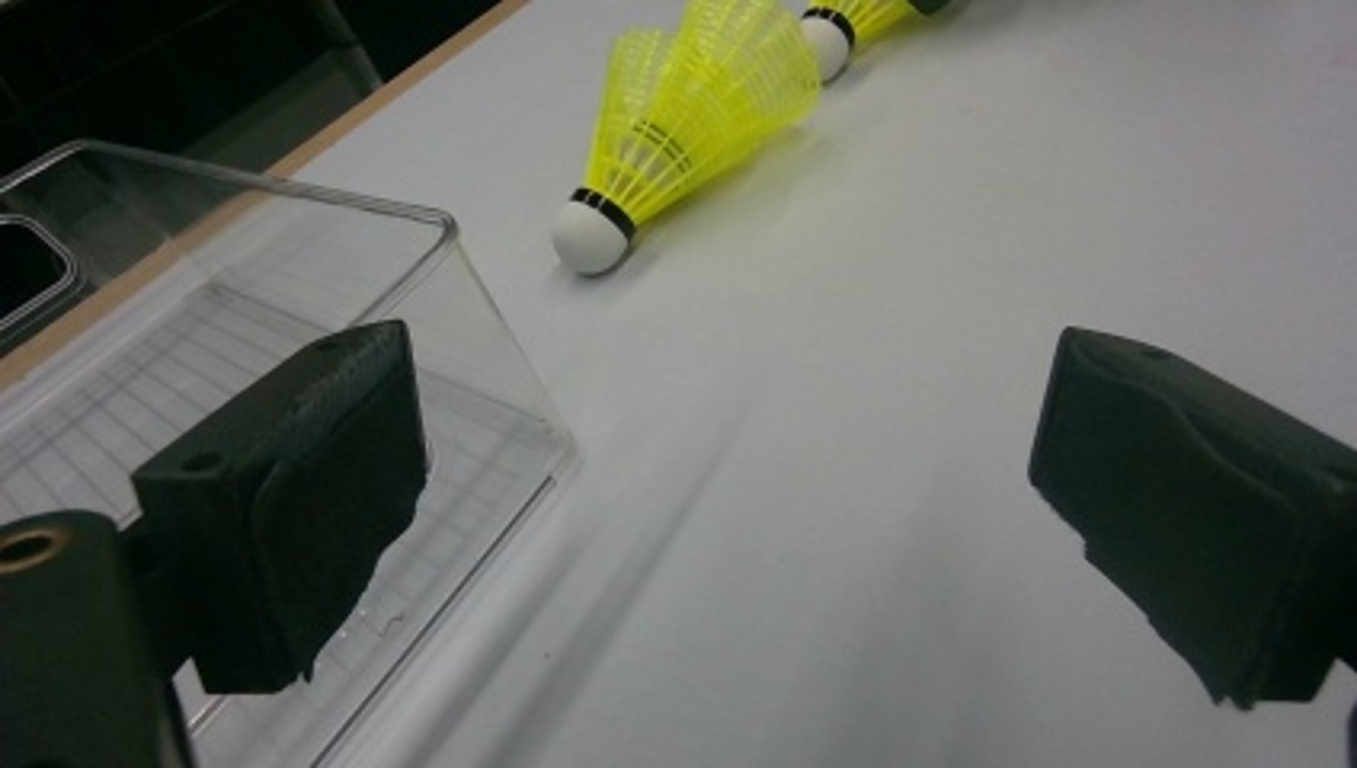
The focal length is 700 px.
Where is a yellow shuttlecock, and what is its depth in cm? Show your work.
Location: (715, 88)
Edges: (613, 55), (708, 176)
Size in pixels = sqrt((708 - 613)^2 + (176 - 55)^2) = 154 px
Physical size ≈ 5.6 cm
Distance = focal length * physical size / size in pixels = 700 * 5.6 / 154 = 25.5 cm
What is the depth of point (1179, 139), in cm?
22.5
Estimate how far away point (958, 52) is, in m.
0.300
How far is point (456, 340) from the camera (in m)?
0.152
